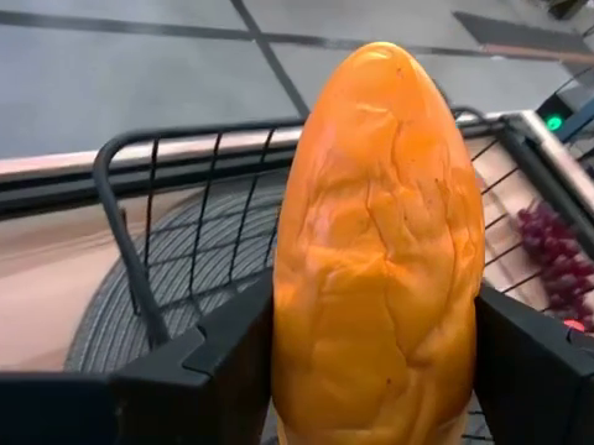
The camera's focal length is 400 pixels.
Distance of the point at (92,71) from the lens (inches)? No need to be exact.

Roughly 57 in from the viewpoint.

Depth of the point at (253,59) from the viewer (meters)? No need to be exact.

The depth is 1.82 m.

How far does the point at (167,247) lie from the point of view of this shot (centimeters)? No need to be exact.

Somewhere near 28 cm.

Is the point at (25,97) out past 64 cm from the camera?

yes

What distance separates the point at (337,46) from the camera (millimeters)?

I'd estimate 2179 mm.

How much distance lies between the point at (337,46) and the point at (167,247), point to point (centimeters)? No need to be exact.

216 cm

